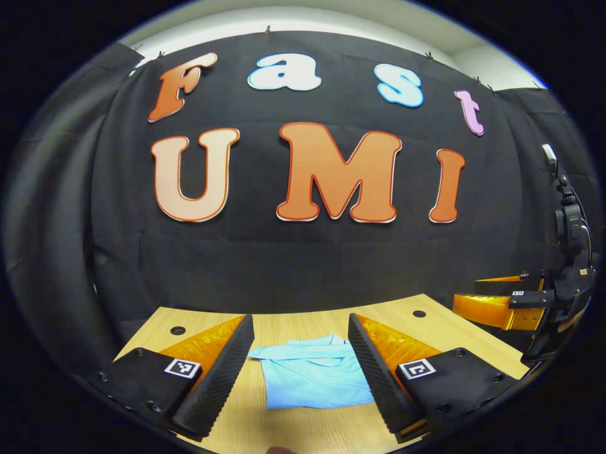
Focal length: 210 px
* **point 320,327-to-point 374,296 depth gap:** 4.4 inches
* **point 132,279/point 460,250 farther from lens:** Point 460,250
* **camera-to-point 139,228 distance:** 20.6 inches
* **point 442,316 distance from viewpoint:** 21.9 inches
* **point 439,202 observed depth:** 23.7 inches
